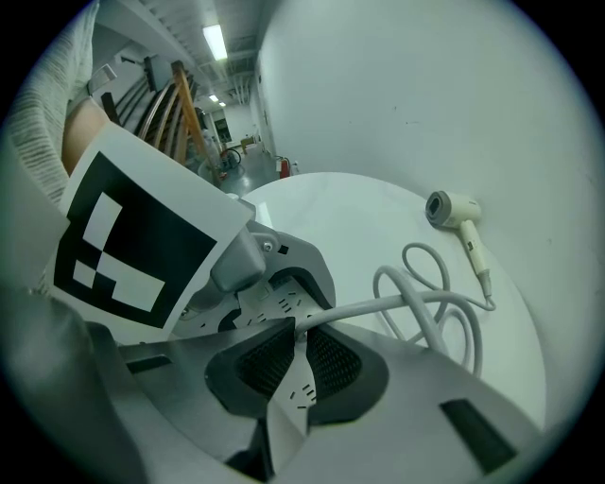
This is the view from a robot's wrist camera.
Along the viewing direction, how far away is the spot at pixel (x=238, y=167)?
~272.9 cm
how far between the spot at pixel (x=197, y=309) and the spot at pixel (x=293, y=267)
~7.1 cm
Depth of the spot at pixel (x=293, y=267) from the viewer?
~10.9 cm
